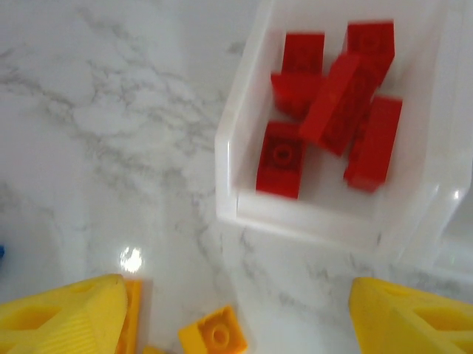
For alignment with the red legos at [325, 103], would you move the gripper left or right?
right
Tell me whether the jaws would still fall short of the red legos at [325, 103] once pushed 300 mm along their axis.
No
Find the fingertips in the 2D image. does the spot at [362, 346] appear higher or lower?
Lower
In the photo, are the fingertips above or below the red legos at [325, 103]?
Below
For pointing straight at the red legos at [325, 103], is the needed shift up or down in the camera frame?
up
